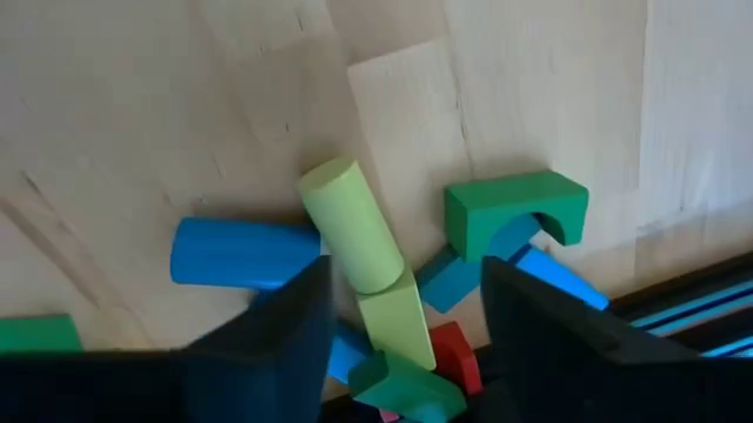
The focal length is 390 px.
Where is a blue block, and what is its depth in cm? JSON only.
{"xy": [231, 253], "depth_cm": 16.5}
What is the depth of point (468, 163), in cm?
19.2
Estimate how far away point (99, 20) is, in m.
0.14
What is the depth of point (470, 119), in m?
0.18
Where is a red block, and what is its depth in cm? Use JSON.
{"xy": [453, 351], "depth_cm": 22.1}
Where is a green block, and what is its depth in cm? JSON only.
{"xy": [485, 203], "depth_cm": 17.9}
